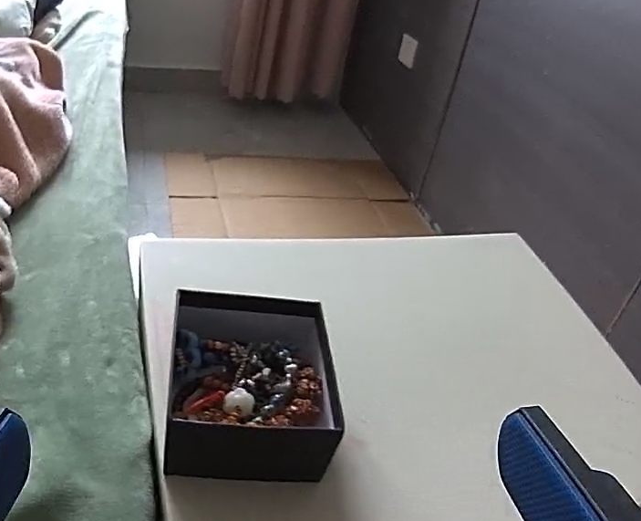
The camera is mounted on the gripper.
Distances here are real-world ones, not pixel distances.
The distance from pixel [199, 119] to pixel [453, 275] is 1383 millimetres.
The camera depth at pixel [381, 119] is 1750 millimetres.
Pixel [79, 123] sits 667 millimetres from the camera.
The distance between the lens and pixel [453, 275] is 565 millimetres.
